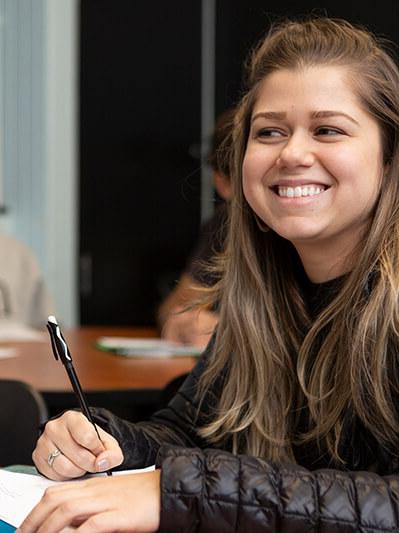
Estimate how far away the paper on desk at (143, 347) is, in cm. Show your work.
Edges: (96, 346), (202, 349)
Physical size ≈ 28.7 cm
Size in pixels = sqrt((202 - 96)^2 + (349 - 346)^2) = 106 px
Focal length ≈ 1200 px
Distance from the camera = focal length * physical size / size in pixels = 1200 * 28.7 / 106 = 324.9 cm
